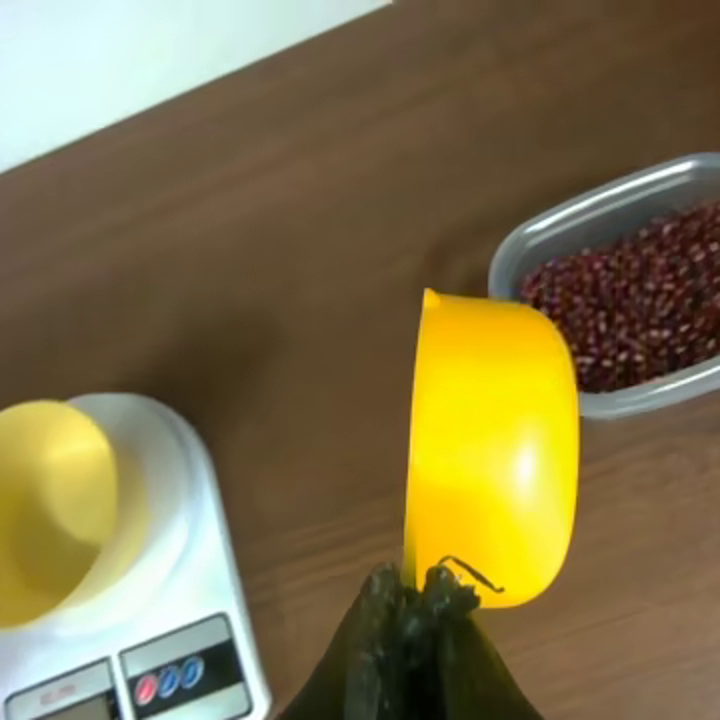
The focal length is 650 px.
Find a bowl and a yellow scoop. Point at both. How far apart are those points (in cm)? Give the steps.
Bowl: at (591, 221), depth ≈ 35.9 cm
Yellow scoop: at (493, 477), depth ≈ 9.5 cm
Difference across the image ≈ 12.6 cm
Depth difference = 35.9 - 9.5 = 26.4 cm
Straight-line distance = sqrt(difference across the image^2 + depth difference^2) = sqrt(12.6^2 + 26.4^2) = 29.3 cm
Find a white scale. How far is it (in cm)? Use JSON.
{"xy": [137, 657], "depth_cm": 36.2}
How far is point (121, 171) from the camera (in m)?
0.531
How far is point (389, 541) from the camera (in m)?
0.379
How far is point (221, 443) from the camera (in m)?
0.423
